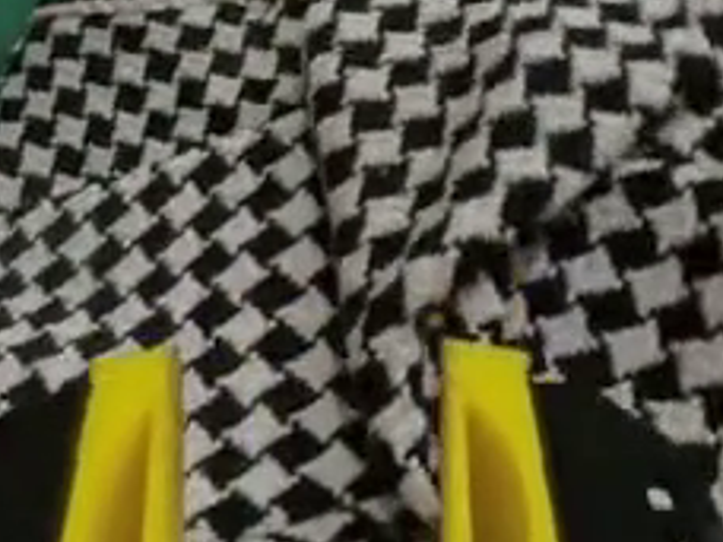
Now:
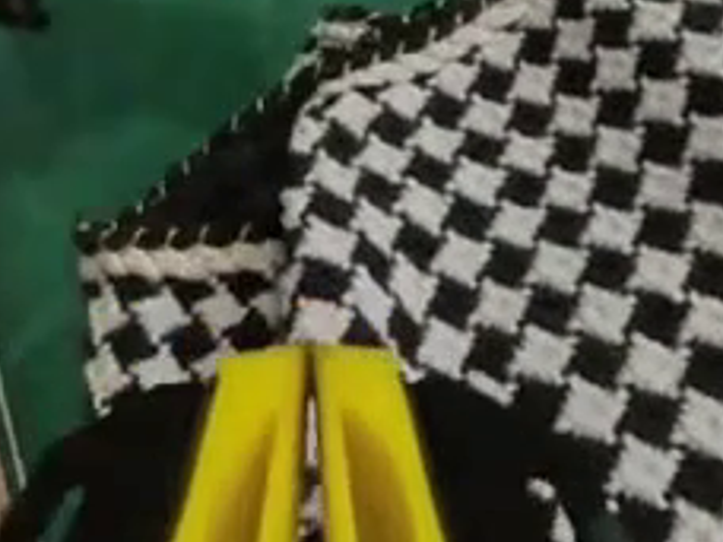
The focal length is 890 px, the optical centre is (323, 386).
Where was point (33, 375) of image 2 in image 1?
out of view
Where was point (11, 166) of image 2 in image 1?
out of view
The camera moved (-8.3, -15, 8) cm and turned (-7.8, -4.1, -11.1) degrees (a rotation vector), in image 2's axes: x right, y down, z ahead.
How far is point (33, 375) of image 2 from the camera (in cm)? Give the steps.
Same point in image 1: out of view, so can't triangulate
Estimated depth ≈ 44.9 cm
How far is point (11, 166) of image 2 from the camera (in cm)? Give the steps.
Same point in image 1: out of view, so can't triangulate
Estimated depth ≈ 52.1 cm
